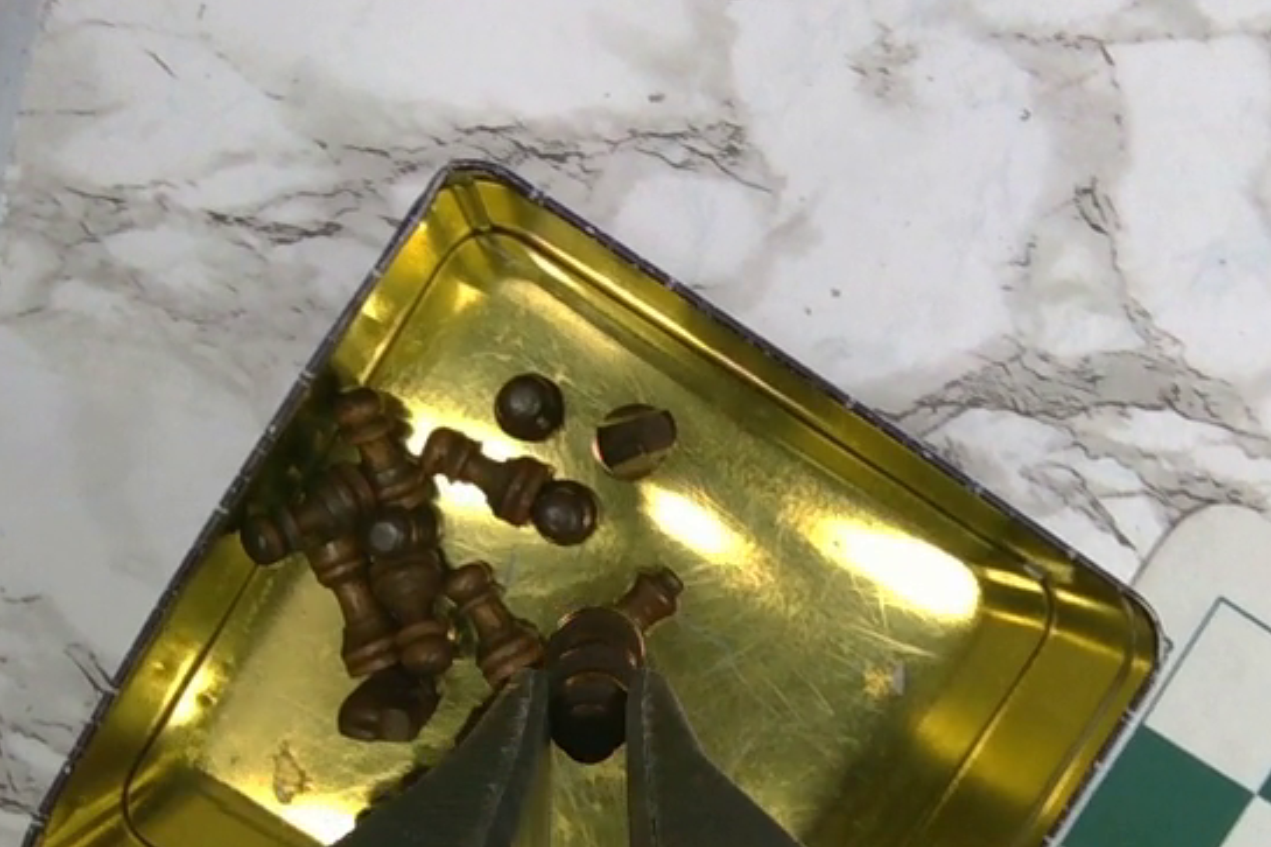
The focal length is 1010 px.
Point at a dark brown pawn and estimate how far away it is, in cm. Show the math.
Pixel: (339, 565)
Endpoints: (333, 540), (379, 670)
Size in pixels = √((379 − 333)² + (670 − 540)²) = 138 px
Physical size ≈ 3.0 cm
Depth = focal length × physical size / size in pixels = 1010 × 3.0 / 138 = 22.0 cm
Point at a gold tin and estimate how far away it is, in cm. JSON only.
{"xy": [903, 656], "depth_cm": 24.7}
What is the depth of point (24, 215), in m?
0.232
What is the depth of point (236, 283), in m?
0.235
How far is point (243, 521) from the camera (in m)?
0.205
